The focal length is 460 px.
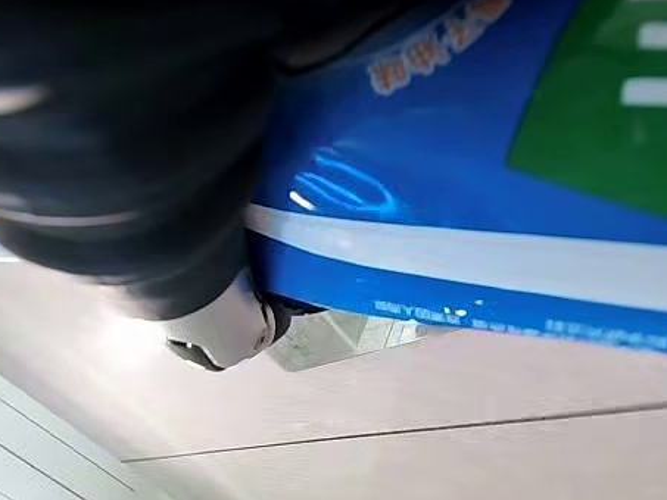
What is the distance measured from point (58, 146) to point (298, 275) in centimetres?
4.3

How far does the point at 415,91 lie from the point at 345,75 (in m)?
0.013

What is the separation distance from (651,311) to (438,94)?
0.053 m

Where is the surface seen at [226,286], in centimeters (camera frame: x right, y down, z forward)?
(-2.2, 0.8, 9.5)

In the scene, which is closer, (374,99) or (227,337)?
(374,99)

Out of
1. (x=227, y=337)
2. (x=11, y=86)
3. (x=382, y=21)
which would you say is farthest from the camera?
(x=227, y=337)

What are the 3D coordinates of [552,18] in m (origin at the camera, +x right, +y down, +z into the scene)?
(0.029, -0.030, 0.064)

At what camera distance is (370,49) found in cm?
8.4

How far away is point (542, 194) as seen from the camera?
80 mm

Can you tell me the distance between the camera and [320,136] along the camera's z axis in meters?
0.092

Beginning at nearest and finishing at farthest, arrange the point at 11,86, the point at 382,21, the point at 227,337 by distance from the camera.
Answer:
the point at 11,86 → the point at 382,21 → the point at 227,337

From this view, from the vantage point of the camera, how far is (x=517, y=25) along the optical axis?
6.8 centimetres

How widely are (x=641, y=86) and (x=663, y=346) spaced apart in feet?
0.157

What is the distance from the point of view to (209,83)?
0.070 m

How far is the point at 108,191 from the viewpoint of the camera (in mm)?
70

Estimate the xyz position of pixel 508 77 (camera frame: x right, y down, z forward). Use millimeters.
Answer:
(26, -26, 72)

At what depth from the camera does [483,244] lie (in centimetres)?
8.9

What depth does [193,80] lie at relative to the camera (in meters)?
0.068

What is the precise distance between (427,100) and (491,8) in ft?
0.051

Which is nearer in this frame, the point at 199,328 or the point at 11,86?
the point at 11,86

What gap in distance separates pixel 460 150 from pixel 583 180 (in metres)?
0.025

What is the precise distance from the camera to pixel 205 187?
7.6 centimetres
